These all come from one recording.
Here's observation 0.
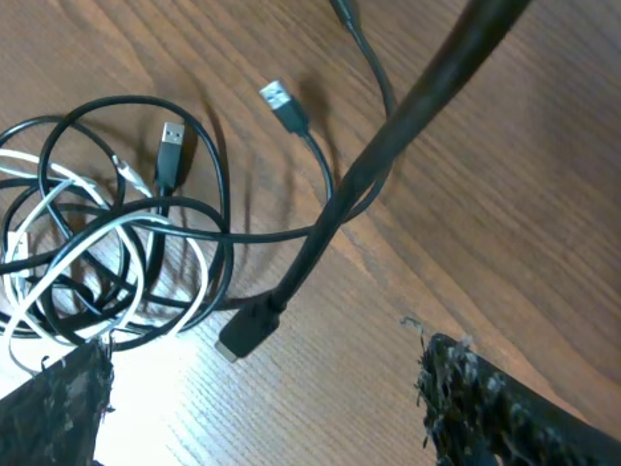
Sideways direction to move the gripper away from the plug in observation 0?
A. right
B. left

A.

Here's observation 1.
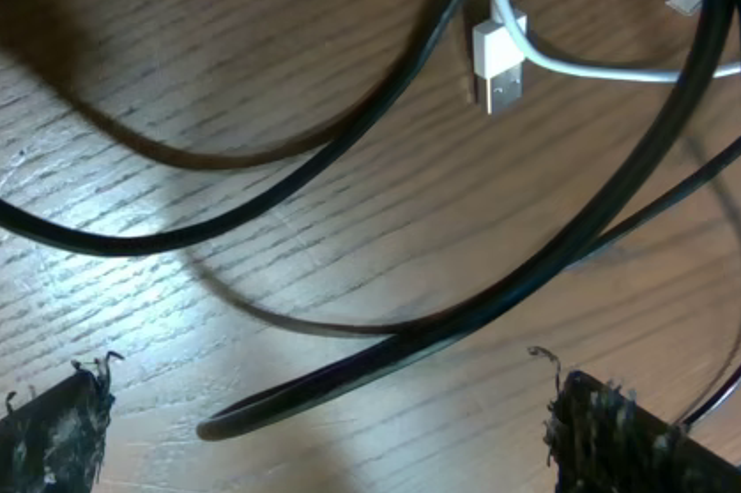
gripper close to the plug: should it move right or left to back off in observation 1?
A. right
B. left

B.

